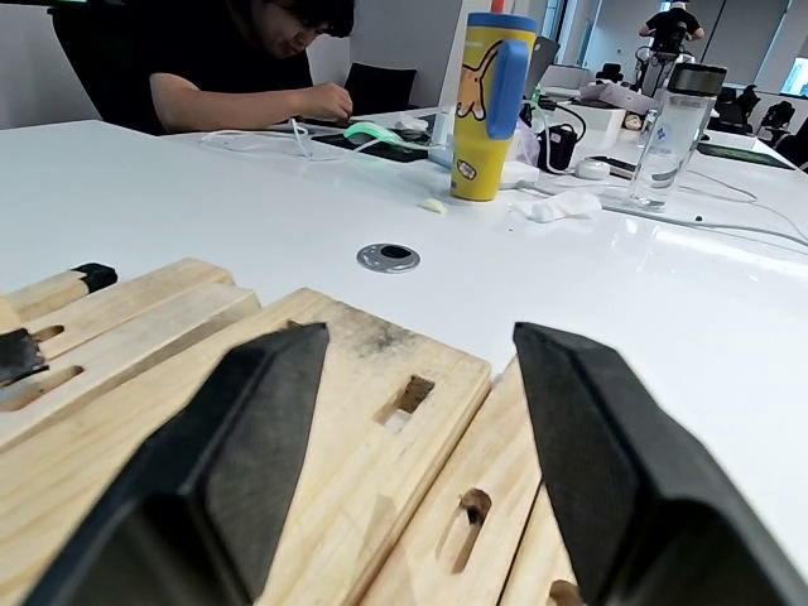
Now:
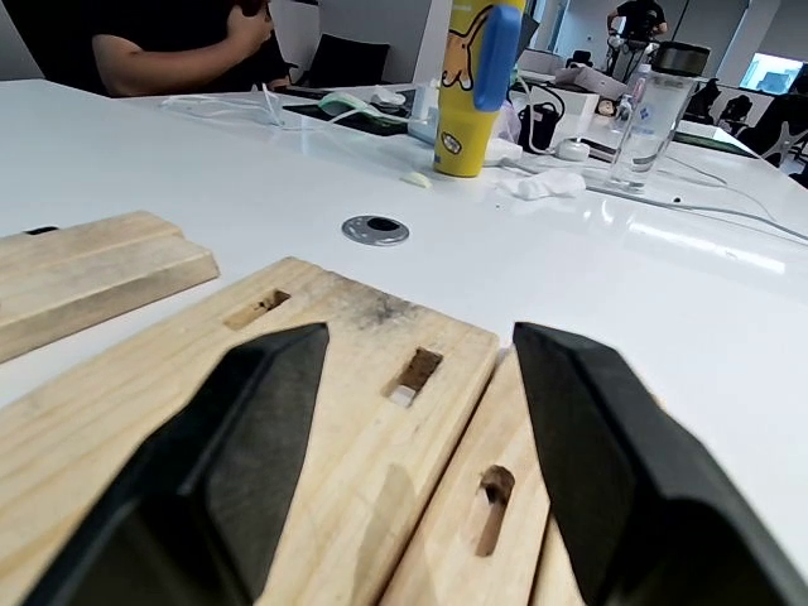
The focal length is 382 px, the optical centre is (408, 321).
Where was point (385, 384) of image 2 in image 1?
[378, 409]
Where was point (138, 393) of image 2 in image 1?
[163, 415]
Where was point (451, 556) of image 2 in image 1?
[423, 570]
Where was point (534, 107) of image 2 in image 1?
[551, 129]
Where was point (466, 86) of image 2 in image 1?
[479, 116]
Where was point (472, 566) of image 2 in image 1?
[442, 581]
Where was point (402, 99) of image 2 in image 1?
[424, 124]
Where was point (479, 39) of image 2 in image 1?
[490, 72]
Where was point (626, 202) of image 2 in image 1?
[645, 221]
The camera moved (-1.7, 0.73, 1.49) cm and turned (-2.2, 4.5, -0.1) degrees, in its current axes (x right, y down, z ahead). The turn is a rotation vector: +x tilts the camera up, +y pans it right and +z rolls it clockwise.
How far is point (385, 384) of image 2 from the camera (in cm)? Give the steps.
In image 1: (378, 409)
Lens distortion: small
Without the rotation = (378, 409) rotated by (2.2, -4.5, 0.1) degrees = (348, 394)
Parallax in x = 348 - 385 = -37 px
Pixels from centre = 348 - 408 = -60 px
Depth = (focal length · move right - pixels from centre · move ahead) / parallax = (382 · (-1.7) - (-60) · 1.49) / (-37) = (-649.4 - (-89.4)) / (-37) = -560 / (-37) = 15.1 cm
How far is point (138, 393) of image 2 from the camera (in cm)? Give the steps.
In image 1: (163, 415)
Lens distortion: small
Without the rotation = (163, 415) rotated by (2.2, -4.5, 0.1) degrees = (121, 404)
Parallax in x = 121 - 138 = -17 px
Pixels from centre = 121 - 408 = -287 px
Depth = (focal length · move right - pixels from centre · move ahead) / parallax = (382 · (-1.7) - (-287) · 1.49) / (-17) = (-649.4 - (-427.63)) / (-17) = -221.77 / (-17) = 13.0 cm
